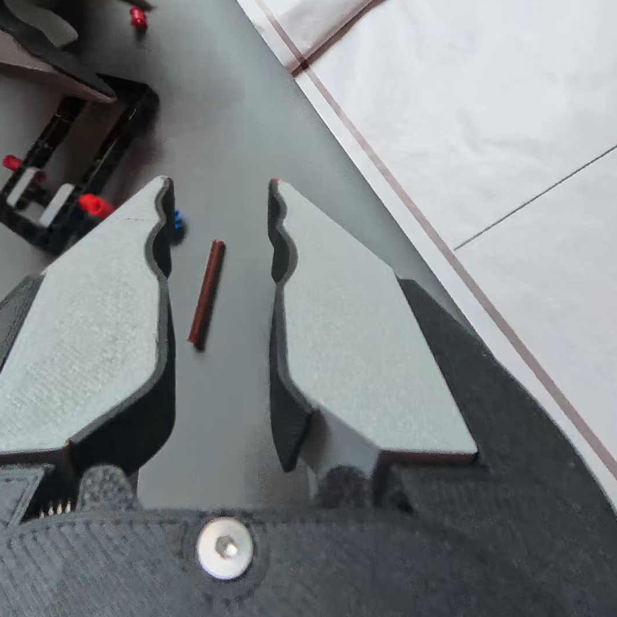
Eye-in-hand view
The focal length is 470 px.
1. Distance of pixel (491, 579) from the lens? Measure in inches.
around 2.3 inches
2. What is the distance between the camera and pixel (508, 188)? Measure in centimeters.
around 13.3 centimeters
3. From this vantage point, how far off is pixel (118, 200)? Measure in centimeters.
around 20.1 centimeters
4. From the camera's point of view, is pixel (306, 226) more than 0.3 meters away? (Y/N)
N
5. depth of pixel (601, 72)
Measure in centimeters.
around 12.4 centimeters
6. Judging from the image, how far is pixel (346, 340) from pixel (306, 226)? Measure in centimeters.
around 3.6 centimeters
